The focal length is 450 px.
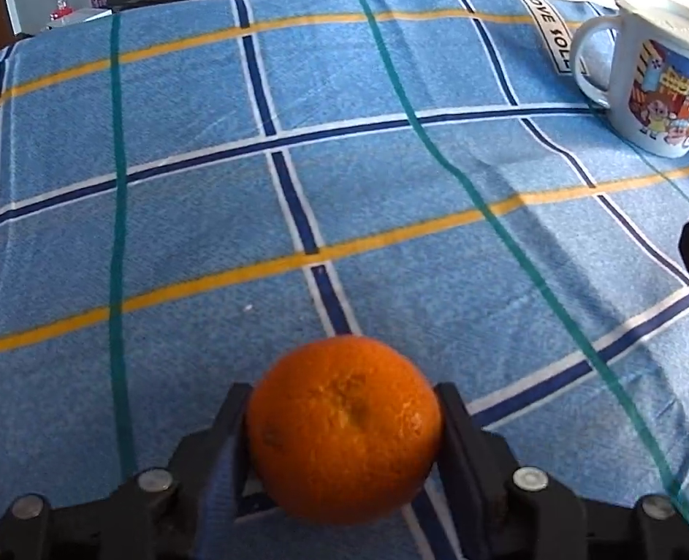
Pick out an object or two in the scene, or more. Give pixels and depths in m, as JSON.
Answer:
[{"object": "orange", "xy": [346, 429], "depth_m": 0.088}, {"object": "blue checked cloth", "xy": [210, 162], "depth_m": 0.203}]

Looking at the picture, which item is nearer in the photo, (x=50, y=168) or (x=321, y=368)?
(x=321, y=368)

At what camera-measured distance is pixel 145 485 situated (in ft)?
0.23

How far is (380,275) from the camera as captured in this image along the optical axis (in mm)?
164

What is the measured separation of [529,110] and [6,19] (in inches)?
177.31

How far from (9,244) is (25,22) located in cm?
417.9

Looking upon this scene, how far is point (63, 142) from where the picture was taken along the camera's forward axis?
0.19 m

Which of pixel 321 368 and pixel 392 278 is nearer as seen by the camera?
pixel 321 368

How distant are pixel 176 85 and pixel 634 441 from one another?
10.27 inches

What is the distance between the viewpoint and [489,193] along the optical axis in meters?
0.19

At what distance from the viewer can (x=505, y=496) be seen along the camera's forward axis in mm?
72

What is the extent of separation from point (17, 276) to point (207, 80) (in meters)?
0.14

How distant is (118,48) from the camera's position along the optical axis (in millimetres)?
207

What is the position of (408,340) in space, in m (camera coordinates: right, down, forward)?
(0.021, 0.020, 0.147)

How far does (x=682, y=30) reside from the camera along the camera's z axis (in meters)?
0.19

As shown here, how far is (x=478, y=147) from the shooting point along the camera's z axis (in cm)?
22.6

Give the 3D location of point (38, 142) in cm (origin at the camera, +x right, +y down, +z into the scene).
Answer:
(-16.2, -7.3, 18.8)
